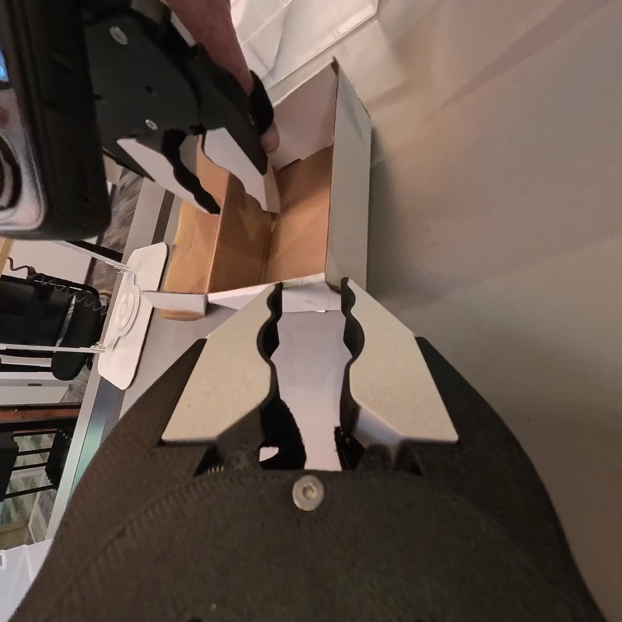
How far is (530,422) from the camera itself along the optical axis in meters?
0.115

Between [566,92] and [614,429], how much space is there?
163 mm

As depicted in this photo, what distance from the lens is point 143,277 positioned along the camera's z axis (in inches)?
16.63

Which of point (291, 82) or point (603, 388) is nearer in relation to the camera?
point (603, 388)

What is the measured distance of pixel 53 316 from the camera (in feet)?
5.449

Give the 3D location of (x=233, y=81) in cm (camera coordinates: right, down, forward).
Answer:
(-3.9, -11.6, 13.2)

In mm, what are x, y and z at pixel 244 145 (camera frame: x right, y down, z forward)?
(-40, -99, 156)

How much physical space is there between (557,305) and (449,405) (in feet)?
0.307

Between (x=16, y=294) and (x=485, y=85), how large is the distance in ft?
7.519

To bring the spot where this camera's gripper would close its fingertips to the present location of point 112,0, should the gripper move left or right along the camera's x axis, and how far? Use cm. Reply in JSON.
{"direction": "left", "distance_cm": 7.2}

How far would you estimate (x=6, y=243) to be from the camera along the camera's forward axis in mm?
293

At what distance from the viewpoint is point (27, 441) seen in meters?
3.522

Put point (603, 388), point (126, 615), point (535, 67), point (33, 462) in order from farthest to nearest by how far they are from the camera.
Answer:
point (33, 462), point (535, 67), point (603, 388), point (126, 615)

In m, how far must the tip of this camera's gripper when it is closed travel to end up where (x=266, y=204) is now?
0.101

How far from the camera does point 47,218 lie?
8.2 cm

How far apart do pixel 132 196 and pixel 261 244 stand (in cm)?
416.0

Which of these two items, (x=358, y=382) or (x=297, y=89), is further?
(x=297, y=89)

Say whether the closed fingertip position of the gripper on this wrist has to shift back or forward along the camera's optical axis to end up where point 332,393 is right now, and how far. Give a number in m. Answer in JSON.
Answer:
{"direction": "forward", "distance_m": 0.025}

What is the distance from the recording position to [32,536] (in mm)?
2673

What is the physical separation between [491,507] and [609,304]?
11.4cm

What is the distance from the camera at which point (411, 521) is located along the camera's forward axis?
45 mm

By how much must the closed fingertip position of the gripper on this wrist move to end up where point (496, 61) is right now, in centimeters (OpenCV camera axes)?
(11.4, -13.8, 0.9)

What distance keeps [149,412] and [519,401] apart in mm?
147

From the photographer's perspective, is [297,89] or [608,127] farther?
[297,89]

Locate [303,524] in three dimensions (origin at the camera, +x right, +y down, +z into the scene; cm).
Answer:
(-0.1, 3.7, 4.5)

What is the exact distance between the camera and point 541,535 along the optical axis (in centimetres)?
4.7

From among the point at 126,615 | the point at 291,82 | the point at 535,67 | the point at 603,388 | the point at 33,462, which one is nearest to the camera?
the point at 126,615
